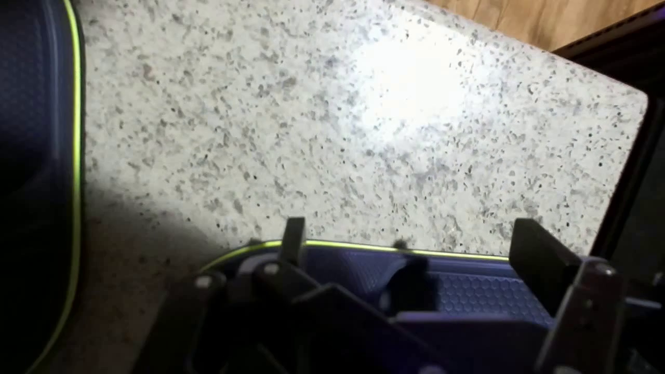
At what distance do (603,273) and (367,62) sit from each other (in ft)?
0.62

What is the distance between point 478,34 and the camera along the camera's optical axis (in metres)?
0.25

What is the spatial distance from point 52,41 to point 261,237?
0.16m

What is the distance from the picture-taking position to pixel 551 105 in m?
0.26

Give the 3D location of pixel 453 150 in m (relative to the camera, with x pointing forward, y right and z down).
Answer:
(0.260, 0.081, -0.025)

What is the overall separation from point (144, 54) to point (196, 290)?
200 millimetres

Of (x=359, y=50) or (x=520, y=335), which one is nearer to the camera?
(x=520, y=335)

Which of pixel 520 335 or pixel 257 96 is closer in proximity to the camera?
pixel 520 335

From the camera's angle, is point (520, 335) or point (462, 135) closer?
point (520, 335)

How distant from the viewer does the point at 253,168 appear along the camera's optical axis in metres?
0.25

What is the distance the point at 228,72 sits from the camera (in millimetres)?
247

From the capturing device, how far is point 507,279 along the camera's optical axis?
0.25 m

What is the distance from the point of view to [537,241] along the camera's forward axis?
5.47 inches

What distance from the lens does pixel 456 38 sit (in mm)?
254

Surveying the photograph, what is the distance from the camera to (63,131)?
0.22m

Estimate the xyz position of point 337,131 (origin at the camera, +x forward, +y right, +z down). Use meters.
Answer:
(0.254, 0.001, -0.037)

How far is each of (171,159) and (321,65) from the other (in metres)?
0.12

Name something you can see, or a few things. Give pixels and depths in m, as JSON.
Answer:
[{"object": "stove-side slipper", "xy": [483, 290], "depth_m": 0.250}]
